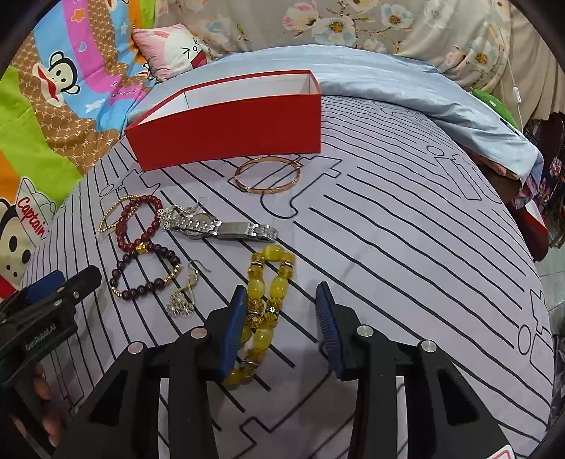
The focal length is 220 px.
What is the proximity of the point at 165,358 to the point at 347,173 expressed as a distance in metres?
0.195

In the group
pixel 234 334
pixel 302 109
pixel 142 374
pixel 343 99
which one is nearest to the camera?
pixel 142 374

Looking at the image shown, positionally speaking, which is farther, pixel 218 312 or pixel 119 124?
pixel 119 124

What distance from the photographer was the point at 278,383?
95 mm

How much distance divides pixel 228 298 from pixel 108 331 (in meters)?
0.101

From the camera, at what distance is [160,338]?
0.368 ft

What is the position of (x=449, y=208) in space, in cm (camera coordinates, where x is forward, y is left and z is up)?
(15.5, -15.0, 2.6)

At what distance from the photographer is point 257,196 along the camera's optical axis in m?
0.182

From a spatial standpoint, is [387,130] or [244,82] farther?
[244,82]

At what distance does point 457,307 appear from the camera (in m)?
0.104

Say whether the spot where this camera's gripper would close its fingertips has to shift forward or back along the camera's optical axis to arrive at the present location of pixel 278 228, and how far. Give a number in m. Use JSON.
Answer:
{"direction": "forward", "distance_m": 0.030}

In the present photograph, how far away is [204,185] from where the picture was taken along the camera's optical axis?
0.198 meters

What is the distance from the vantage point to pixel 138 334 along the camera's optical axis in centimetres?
11.2

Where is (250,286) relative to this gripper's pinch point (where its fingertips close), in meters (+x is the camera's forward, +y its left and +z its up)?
(0.001, 0.022, 0.007)

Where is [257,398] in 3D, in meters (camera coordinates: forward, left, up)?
(0.090, 0.013, -0.083)

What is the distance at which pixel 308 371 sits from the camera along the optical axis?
9.8 cm

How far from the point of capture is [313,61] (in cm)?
53.5

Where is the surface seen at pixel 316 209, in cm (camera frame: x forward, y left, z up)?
(16.7, -2.5, 2.2)

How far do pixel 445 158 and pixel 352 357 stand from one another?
0.878 feet

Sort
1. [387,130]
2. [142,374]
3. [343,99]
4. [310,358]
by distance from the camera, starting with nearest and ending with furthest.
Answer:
1. [142,374]
2. [310,358]
3. [387,130]
4. [343,99]

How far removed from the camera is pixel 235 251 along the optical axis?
15.0 cm

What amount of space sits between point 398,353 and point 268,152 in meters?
0.210

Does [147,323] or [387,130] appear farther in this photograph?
[387,130]

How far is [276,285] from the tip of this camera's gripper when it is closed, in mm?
10

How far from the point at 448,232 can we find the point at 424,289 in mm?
61

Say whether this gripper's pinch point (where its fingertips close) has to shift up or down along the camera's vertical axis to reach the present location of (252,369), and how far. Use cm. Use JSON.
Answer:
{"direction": "down", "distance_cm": 3.3}

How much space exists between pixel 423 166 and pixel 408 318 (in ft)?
0.559
